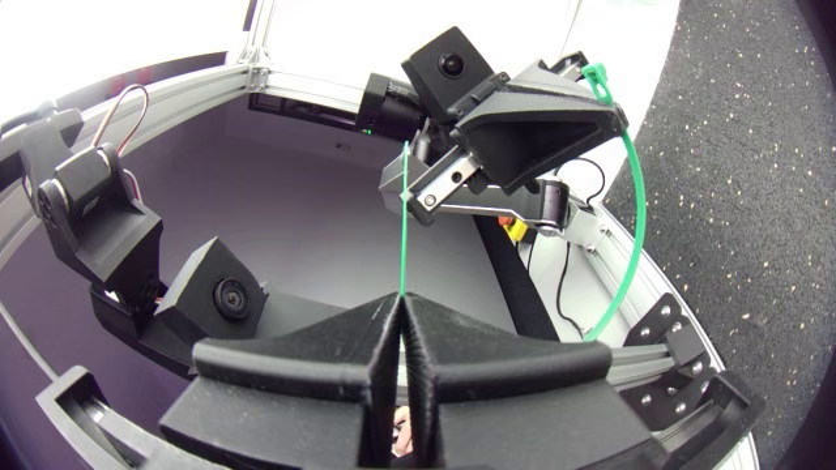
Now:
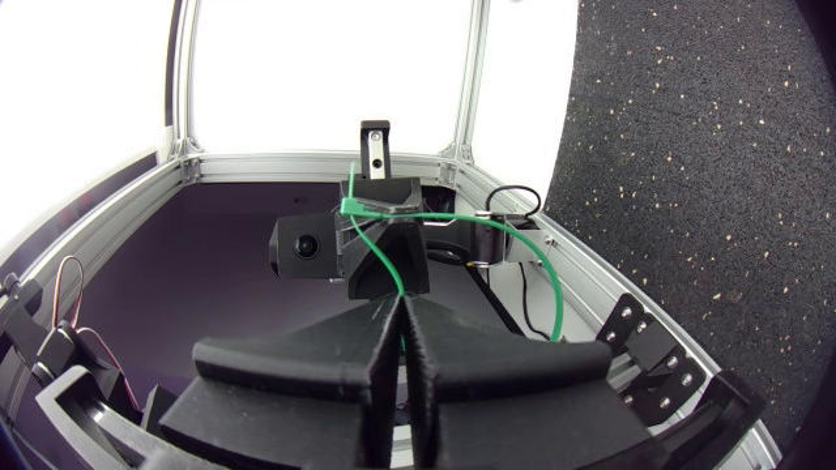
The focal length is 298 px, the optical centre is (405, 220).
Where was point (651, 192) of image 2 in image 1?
[707, 207]
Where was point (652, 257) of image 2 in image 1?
[697, 267]
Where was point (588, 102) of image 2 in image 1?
[667, 113]
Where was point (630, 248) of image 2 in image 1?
[678, 254]
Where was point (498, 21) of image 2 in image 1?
[592, 20]
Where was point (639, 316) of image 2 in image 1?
[676, 317]
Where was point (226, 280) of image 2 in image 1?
[251, 204]
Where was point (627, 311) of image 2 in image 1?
[666, 309]
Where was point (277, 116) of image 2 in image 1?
[359, 48]
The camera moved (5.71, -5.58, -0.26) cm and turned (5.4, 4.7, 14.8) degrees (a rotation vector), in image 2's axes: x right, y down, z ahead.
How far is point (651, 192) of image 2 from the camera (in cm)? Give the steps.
Same point in image 1: (707, 207)
Lens distortion: too large to triangulate
Depth by eye ~ 26.2 cm
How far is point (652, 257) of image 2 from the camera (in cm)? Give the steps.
Same point in image 1: (697, 267)
Lens distortion: too large to triangulate
Depth by eye ~ 26.0 cm
